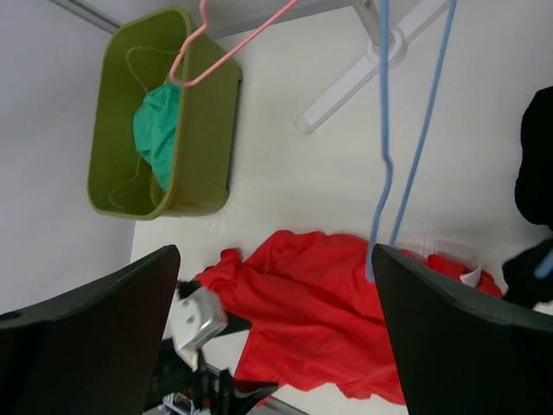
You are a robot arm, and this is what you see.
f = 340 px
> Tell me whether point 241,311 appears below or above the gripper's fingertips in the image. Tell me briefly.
Point 241,311 appears below the gripper's fingertips in the image.
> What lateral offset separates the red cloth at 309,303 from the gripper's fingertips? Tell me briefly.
0.053 m to the right, roughly.
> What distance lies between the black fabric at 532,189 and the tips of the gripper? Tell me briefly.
Looks like 0.407 m.
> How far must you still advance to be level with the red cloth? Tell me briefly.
0.150 m in the pointing direction.
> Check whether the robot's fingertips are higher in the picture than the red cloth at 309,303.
Yes.
